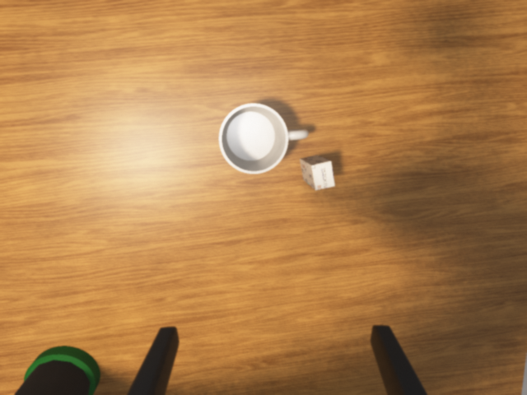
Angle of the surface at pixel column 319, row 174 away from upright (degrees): 90 degrees
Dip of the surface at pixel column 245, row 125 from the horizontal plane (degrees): 0 degrees
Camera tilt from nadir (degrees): 14 degrees
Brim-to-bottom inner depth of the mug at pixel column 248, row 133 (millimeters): 55mm
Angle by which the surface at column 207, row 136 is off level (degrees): 0 degrees
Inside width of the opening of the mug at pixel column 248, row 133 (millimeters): 68mm
